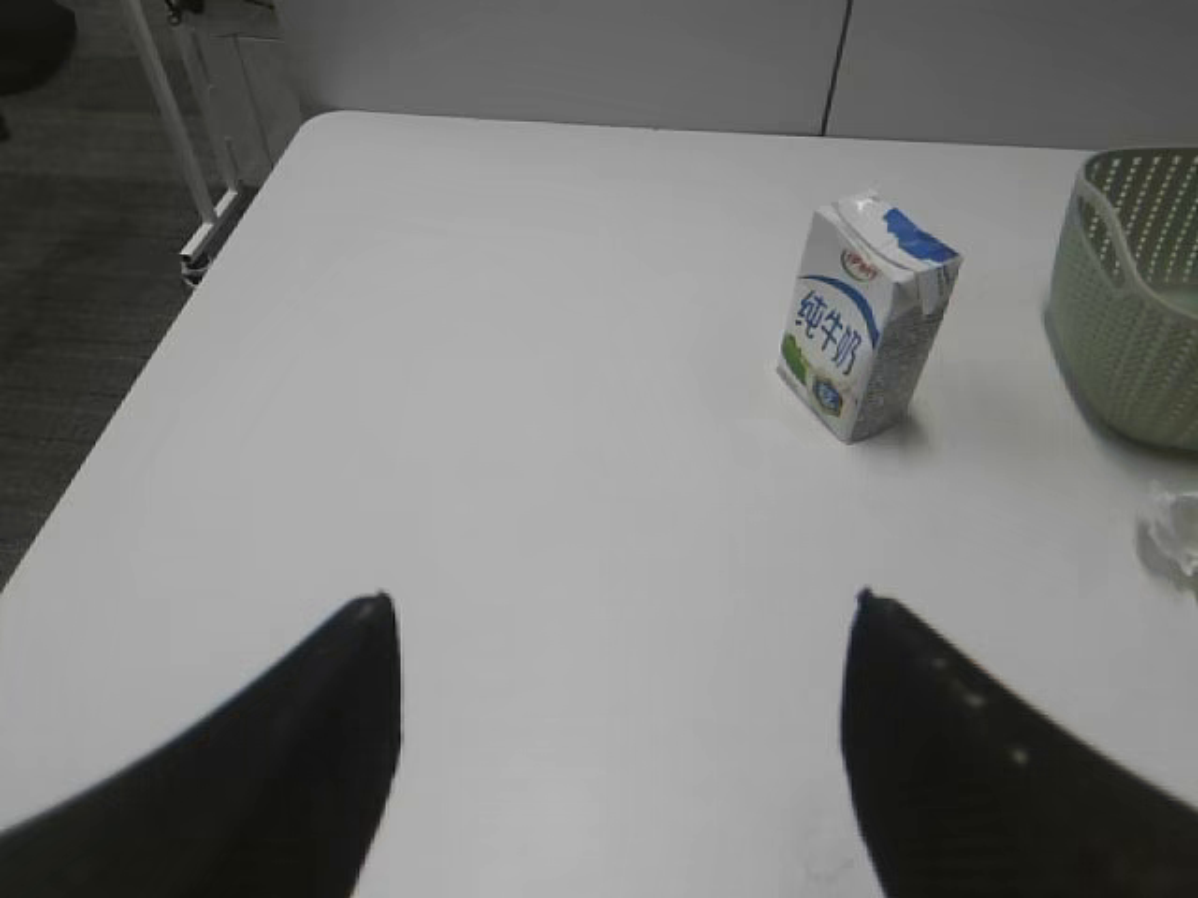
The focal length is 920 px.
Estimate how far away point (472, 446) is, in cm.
47.5
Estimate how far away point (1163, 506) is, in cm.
45.3
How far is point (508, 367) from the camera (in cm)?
52.0
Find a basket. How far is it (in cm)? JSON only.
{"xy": [1127, 302], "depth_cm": 43.4}
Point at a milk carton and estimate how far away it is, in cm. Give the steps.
Location: (861, 318)
Opposite edges: (825, 426), (898, 207)
Size in pixels = √((898 - 825)² + (426 - 207)²) = 231 px
True size ≈ 11.6 cm
Depth = focal length × true size / size in pixels = 920 × 11.6 / 231 = 46.2 cm
